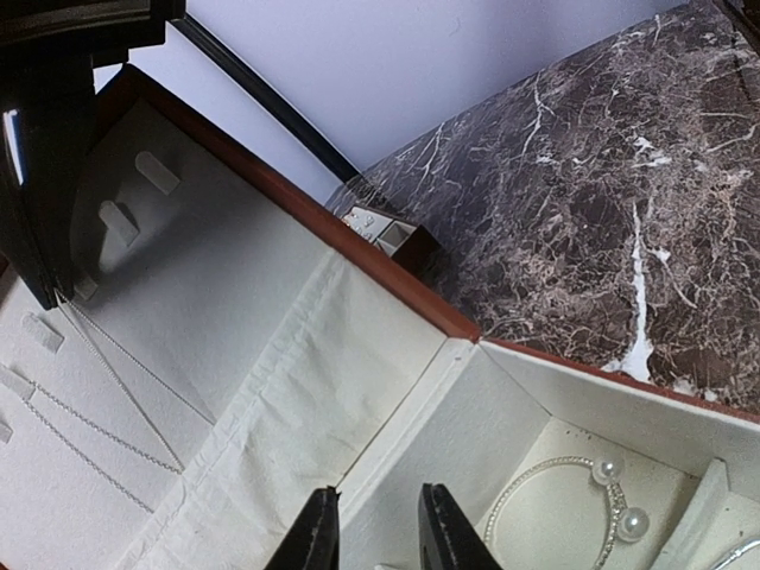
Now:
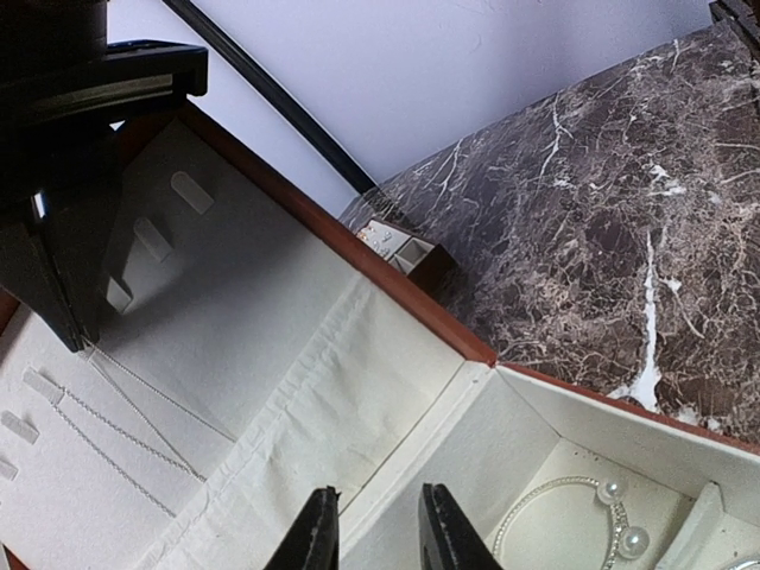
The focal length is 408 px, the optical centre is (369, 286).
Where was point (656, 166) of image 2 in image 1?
[639, 138]
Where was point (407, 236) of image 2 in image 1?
[390, 220]
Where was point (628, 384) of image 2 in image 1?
[619, 358]
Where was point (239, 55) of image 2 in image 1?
[218, 48]
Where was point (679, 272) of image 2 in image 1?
[668, 242]
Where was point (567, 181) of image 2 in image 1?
[549, 157]
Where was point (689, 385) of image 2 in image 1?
[683, 356]
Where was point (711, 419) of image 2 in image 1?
[708, 391]
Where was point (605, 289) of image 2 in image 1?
[591, 262]
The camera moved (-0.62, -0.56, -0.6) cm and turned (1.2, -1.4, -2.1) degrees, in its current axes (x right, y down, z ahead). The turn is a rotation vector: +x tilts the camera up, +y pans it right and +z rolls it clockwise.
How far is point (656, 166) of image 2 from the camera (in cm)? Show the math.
Same point in image 1: (639, 138)
Lens distortion: too large to triangulate
Depth ≈ 22.4 cm
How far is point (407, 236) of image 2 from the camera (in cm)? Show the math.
Same point in image 1: (390, 220)
Lens distortion: small
Corrected for the turn = (390, 220) rotated by (-1.2, 1.4, 2.1) degrees = (402, 230)
Disparity in y = 230 - 236 = -6 px, too small to triangulate
Depth ≈ 40.1 cm
